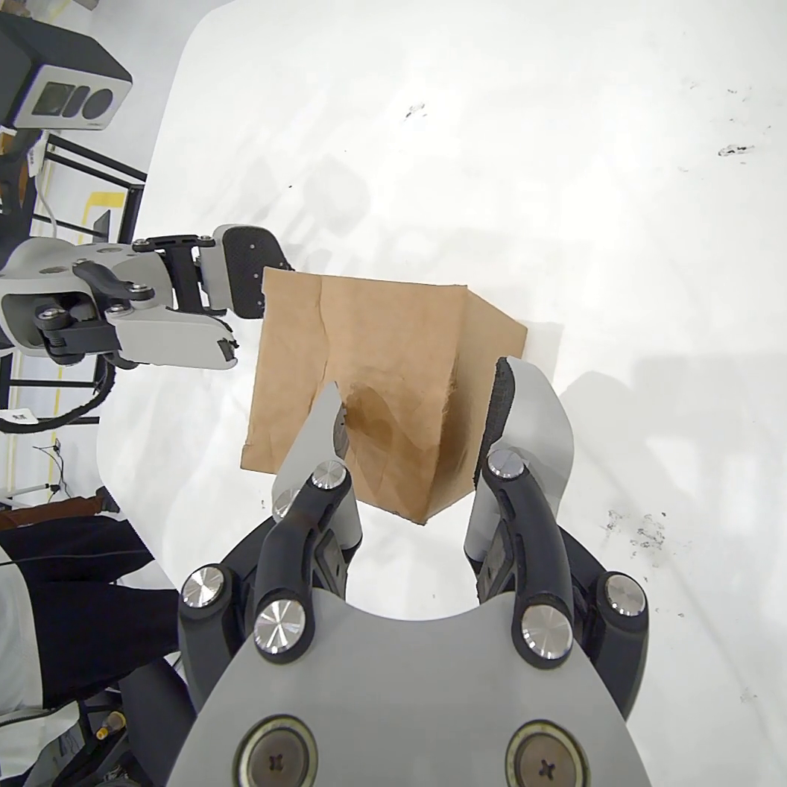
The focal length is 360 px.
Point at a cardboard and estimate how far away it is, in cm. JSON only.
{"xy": [411, 356], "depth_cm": 10.5}
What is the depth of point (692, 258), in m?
0.145
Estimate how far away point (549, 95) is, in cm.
17.7
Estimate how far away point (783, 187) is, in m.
0.128
